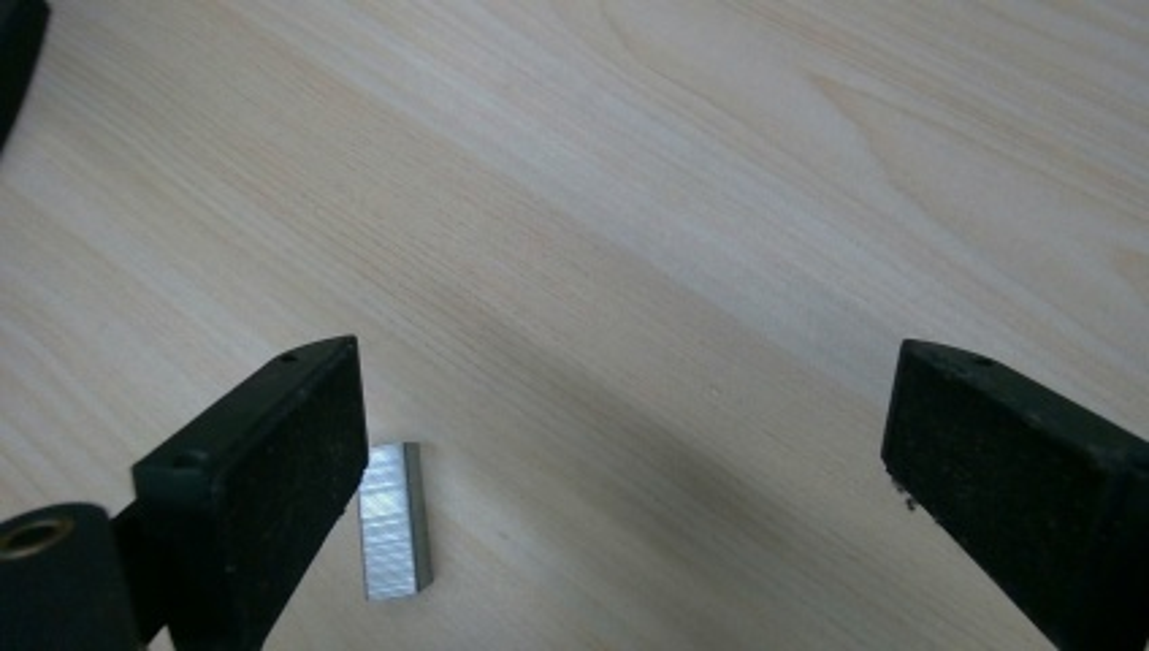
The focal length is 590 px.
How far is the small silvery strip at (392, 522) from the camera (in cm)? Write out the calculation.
Actual span ~ 3.3 cm
Edges: (386, 447), (399, 595)
Span in pixels = sqrt((399 - 386)**2 + (595 - 447)**2) = 149 px
Distance = focal length * actual span / span in pixels = 590 * 3.3 / 149 = 13.1 cm
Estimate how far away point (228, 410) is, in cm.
6.7
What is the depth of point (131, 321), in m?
0.163
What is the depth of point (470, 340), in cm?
15.3
